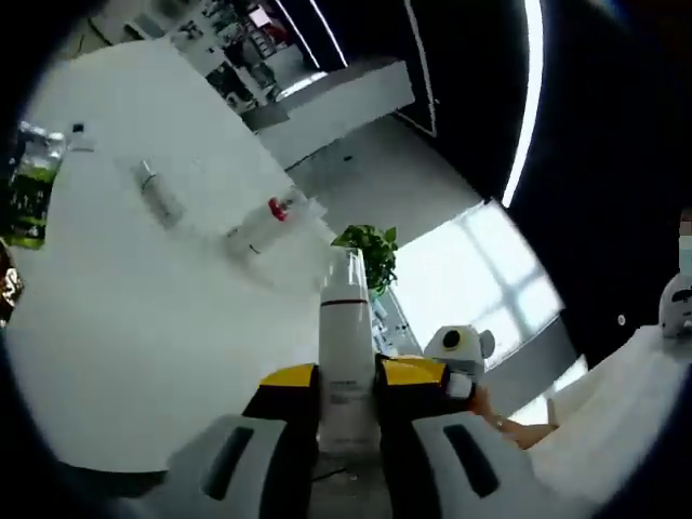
What's the 3D distance the slim metallic-looking grey tube at (160,194) to the smooth white plastic bottle at (346,357)?
(A) 20 centimetres (B) 12 centimetres (C) 53 centimetres (D) 32 centimetres
Answer:
D
Please report the distance between the lens and the slim metallic-looking grey tube at (160,194).
(A) 14 centimetres (B) 23 centimetres
Answer:
B
What's the extra depth of the surface at (364,74) beyond the smooth white plastic bottle at (346,357)?
(A) 373 centimetres (B) 212 centimetres
Answer:
B
I want to know how far the surface at (443,251) is from the camera.
(A) 258 centimetres (B) 455 centimetres (C) 146 centimetres
Answer:
A
Estimate, in the real 3D scene, the distance from the surface at (313,381) to the surface at (540,285).
(A) 605 centimetres (B) 301 centimetres (C) 150 centimetres
Answer:
B
